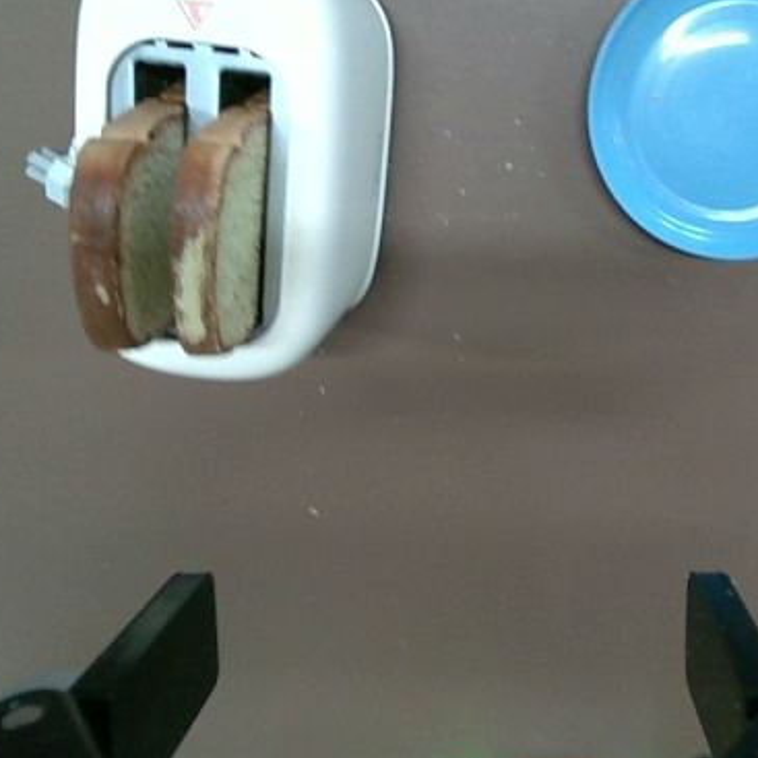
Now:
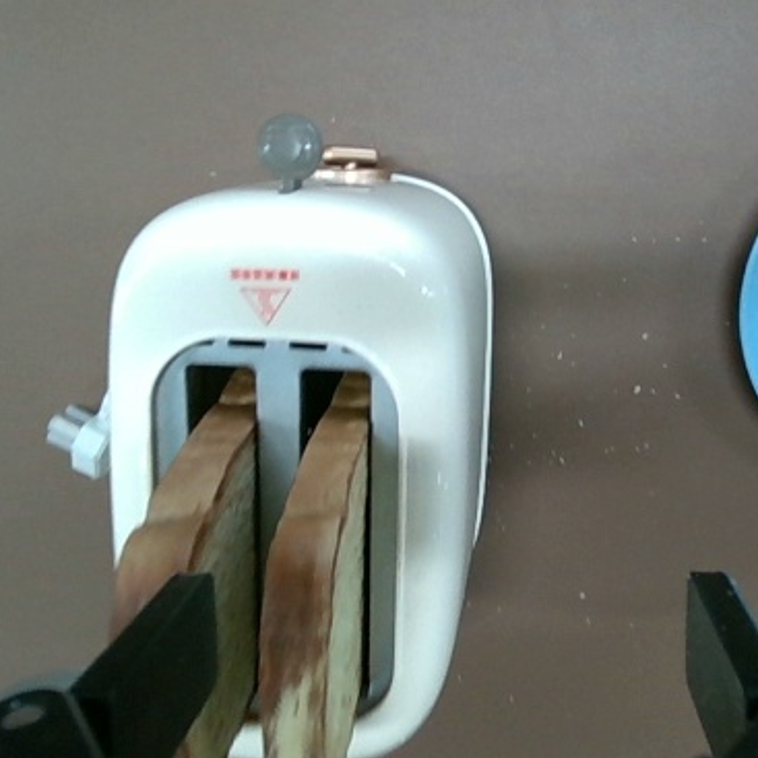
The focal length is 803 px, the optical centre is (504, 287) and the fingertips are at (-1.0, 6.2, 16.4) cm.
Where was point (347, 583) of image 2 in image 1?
[240, 198]
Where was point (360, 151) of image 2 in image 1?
out of view
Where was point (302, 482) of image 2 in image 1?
[211, 127]
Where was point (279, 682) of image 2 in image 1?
[183, 236]
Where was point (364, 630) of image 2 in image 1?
[260, 278]
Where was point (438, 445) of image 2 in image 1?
[321, 130]
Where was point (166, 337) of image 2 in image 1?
[118, 36]
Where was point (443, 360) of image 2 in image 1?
[325, 65]
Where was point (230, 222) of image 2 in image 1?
out of view
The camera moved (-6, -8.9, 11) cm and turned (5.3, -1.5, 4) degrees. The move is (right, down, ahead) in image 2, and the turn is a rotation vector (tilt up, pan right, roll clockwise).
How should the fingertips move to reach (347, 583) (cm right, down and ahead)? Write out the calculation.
In image 1: (240, 198)
Lens distortion: small
Corrected for the turn = (240, 198) rotated by (-5.3, 1.5, -4) degrees = (261, 291)
Parallax in y = 291 − 583 = -292 px
Pixels from centre = 291 − 287 = 4 px
Depth = (focal length × move down − pixels from centre × move ahead) ÷ parallax = (803 × (-8.9) − 4 × 11) ÷ (-292) = (-7146.7 − 44) ÷ (-292) = -7190.7 ÷ (-292) = 24.6 cm
Right of the camera = (x − centre x) × depth ÷ focal length = (347 − 504) × 24.6 ÷ 803 = -4.8 cm
Down from the camera = (y − centre y) × depth ÷ focal length = (583 − 287) × 24.6 ÷ 803 = 9.1 cm
From the fingertips = (right, down, depth) − fingertips = (-4.8, 9.1, 24.6) − (-1.0, 6.2, 16.4) = (-3.8, 2.9, 8.2) cm
Between the fingers? no
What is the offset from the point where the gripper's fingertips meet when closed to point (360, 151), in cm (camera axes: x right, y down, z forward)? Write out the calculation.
In image 1: out of view, so can't triangulate
Depth by eye ≈ 38.7 cm
Right of the camera = (x − centre x) × depth ÷ focal length = (360 − 504) × 38.7 ÷ 803 = -6.9 cm
Down from the camera = (y − centre y) × depth ÷ focal length = (151 − 287) × 38.7 ÷ 803 = -6.6 cm
From the fingertips = (right, down, depth) − fingertips = (-6.9, -6.6, 38.7) − (-1.0, 6.2, 16.4) = (-5.9, -12.8, 22.3) cm
Between the fingers? no
